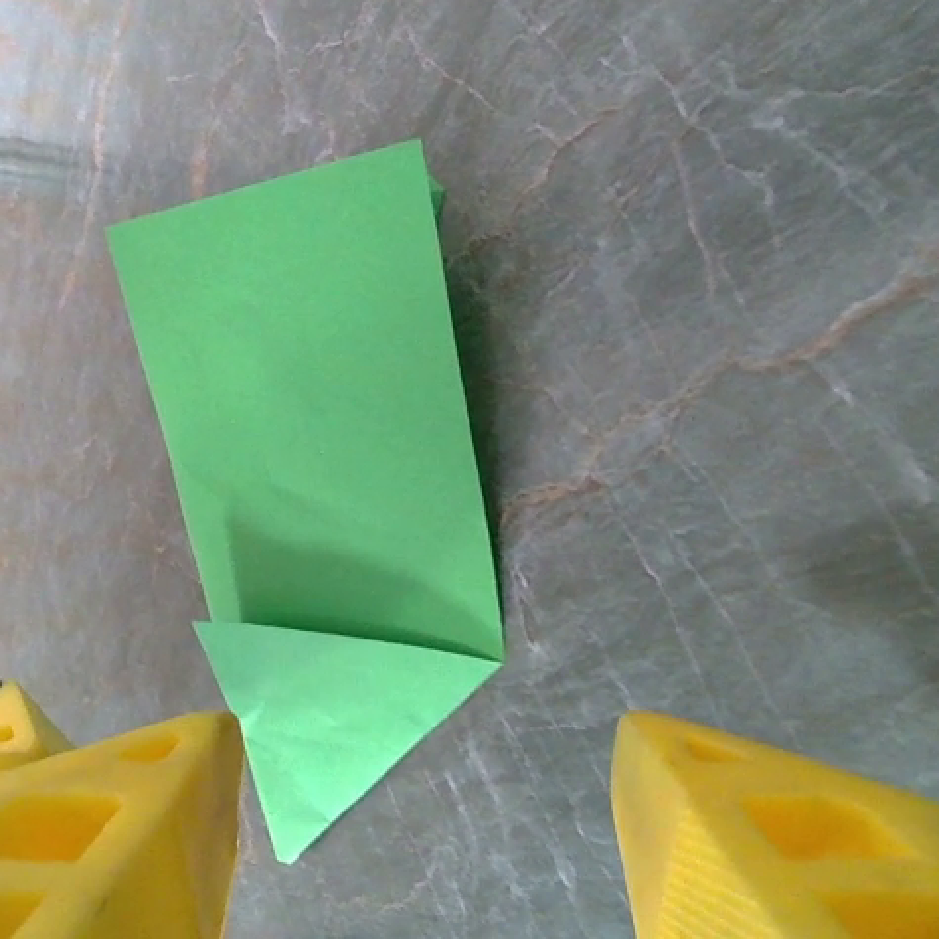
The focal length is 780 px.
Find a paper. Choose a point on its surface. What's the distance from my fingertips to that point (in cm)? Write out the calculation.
Where the fingertips would meet: at (430, 748), depth ≈ 9.3 cm
Paper: at (285, 297), depth ≈ 16.2 cm
Ahead = object depth - fingertip depth = 16.2 - 9.3 = 6.9 cm
Right of the fingertips ≈ -3.0 cm
Down from the fingertips ≈ -6.9 cm
Total distance = sqrt(ahead^2 + right^2 + down^2) = sqrt(6.9^2 + (-3.0)^2 + (-6.9)^2) = 10.2 cm
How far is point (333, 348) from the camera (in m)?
0.161
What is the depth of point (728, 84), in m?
0.116
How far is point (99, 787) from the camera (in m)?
0.072
